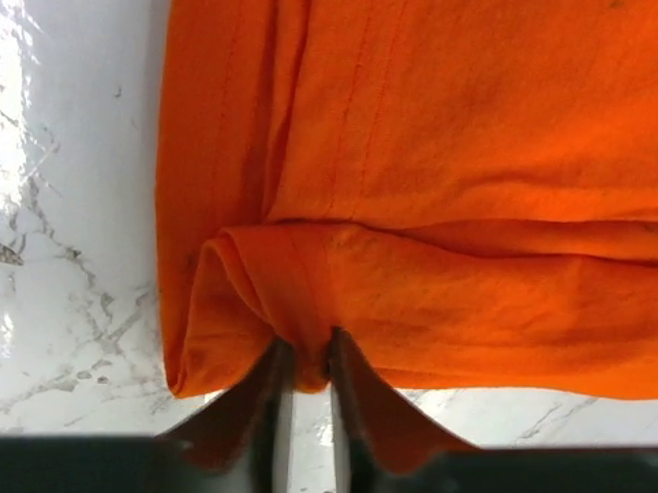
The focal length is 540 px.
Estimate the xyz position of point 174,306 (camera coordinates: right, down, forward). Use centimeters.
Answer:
(-4.0, 1.6, 13.8)

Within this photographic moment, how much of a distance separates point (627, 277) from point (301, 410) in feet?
0.383

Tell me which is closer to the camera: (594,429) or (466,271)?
(466,271)

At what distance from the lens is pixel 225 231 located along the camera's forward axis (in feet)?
0.413

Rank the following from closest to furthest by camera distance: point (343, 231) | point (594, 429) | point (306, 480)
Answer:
point (343, 231), point (306, 480), point (594, 429)

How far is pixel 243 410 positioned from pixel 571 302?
0.118 metres

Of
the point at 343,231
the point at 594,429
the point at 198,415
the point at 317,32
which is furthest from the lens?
the point at 594,429

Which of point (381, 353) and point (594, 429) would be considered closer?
point (381, 353)

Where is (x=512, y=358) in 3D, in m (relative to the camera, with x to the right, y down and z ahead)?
(0.058, 0.035, 0.167)

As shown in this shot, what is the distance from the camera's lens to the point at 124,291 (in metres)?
0.137

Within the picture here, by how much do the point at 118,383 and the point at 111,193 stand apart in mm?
64

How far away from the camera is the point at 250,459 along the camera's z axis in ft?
0.214

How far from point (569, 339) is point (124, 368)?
13.6cm

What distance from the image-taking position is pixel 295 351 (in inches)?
5.30

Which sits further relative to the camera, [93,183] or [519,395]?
[519,395]

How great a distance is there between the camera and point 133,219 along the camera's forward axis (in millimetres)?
125

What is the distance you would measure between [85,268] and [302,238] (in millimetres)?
54

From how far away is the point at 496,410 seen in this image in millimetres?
225

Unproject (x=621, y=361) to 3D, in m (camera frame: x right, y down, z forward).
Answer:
(0.095, 0.037, 0.173)

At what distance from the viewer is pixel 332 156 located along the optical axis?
0.124m

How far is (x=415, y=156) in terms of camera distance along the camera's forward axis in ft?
0.428

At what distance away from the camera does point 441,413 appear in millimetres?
214

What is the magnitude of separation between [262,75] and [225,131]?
0.014 metres
